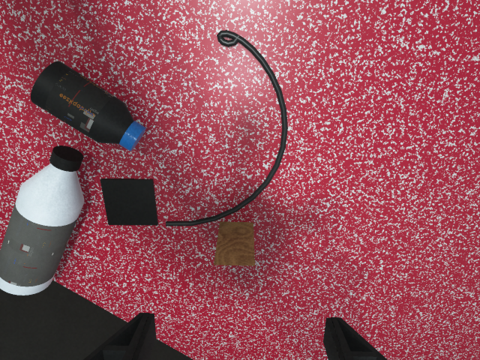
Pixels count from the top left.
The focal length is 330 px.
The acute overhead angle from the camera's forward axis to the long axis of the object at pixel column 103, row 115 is 58 deg.
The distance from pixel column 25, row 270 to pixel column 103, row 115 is 21 cm.
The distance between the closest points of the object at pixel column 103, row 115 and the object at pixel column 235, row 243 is 14 cm.
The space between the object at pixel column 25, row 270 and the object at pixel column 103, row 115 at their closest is 3 cm.
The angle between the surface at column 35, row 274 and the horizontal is 38 deg.
